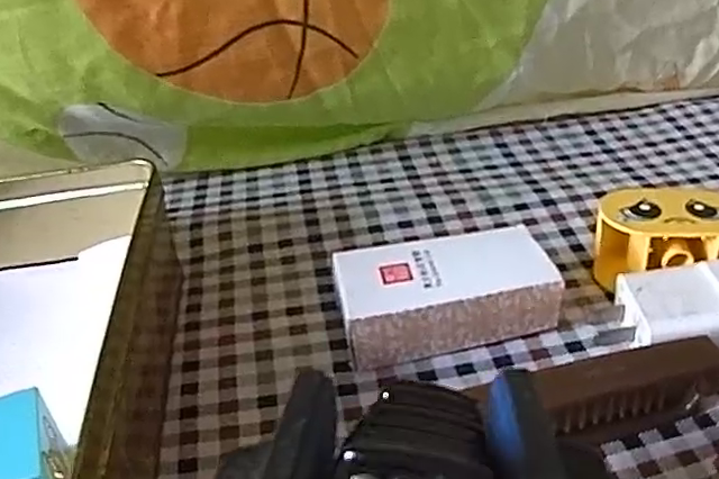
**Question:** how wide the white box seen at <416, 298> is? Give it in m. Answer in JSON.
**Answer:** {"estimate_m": 0.043}

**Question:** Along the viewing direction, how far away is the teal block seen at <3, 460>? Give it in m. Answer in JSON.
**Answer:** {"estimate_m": 0.155}

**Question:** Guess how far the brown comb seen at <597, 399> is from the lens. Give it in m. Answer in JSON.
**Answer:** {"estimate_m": 0.194}

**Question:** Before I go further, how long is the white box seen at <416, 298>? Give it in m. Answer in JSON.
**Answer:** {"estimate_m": 0.077}

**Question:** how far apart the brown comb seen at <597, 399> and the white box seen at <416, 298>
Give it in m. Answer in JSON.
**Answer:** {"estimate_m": 0.072}

